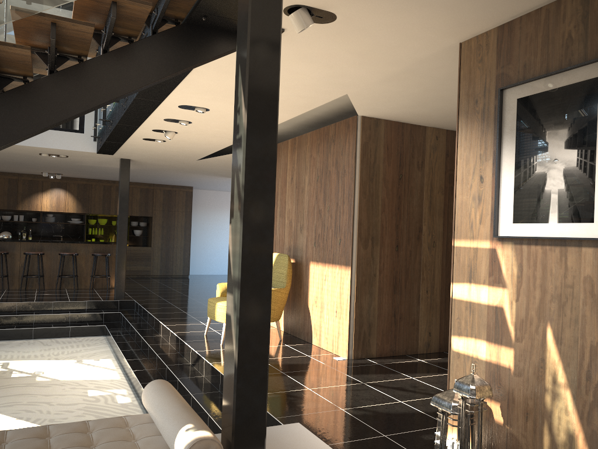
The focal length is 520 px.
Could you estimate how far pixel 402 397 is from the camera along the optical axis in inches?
174

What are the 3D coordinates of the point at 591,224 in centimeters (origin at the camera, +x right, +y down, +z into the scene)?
(147, -4, 261)

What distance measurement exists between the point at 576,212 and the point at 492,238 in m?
0.60

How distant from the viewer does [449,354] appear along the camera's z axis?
352 centimetres

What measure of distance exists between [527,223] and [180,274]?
13.3 metres

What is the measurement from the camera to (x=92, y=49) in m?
3.49

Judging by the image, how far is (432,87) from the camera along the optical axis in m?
4.60

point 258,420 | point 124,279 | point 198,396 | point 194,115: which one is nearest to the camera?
point 258,420

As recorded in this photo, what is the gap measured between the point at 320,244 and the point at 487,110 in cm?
333

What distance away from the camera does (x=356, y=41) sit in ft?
11.8

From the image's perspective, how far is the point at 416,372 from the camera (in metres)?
5.27

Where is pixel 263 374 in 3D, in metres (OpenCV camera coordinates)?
(-0.17, 0.70, 2.55)

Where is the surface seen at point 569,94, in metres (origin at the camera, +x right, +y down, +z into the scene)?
(1.43, -0.73, 2.74)

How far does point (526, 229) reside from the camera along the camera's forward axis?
116 inches

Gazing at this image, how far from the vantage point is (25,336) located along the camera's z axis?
8.58 metres

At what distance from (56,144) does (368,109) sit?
6.11m

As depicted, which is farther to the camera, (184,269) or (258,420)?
(184,269)

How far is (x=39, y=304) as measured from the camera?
917 centimetres

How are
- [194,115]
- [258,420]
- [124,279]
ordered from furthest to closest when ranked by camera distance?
[124,279] → [194,115] → [258,420]

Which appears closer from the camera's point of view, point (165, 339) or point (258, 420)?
point (258, 420)

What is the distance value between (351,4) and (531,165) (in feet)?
4.54

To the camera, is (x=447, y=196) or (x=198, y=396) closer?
(x=198, y=396)

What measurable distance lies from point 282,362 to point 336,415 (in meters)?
1.65
